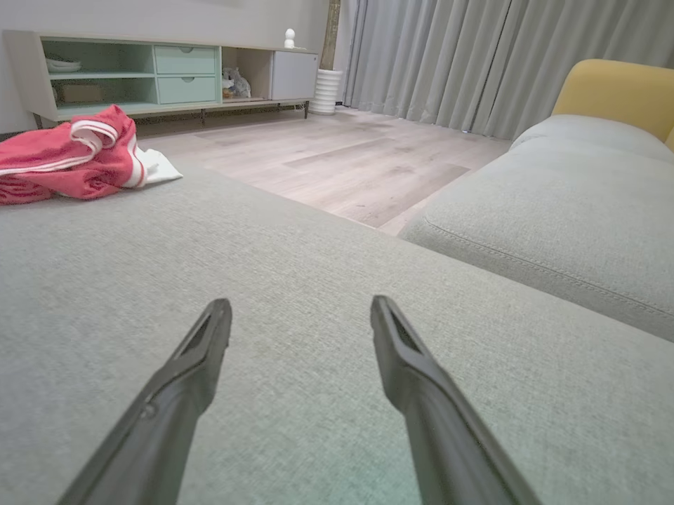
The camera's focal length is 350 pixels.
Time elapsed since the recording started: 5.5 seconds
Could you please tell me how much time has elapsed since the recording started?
5.5 seconds
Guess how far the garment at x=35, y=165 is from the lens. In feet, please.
Approximately 1.0 feet.
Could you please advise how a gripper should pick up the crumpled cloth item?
Pinch a raised fold gently and lift slowly so that the fabric doesn't snag or slip.
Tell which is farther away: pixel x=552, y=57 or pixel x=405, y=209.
Pixel x=552, y=57.
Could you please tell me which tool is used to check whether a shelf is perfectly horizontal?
A spirit level
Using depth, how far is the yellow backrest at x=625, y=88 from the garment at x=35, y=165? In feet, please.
Approximately 9.1 feet.
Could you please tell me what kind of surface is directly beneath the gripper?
It is a light grey, fabric-covered surface that looks like sofa upholstery.
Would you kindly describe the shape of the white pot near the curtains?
It is a roughly cylindrical pot with horizontal ridges around it.
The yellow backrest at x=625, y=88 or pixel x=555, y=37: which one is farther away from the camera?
Pixel x=555, y=37.
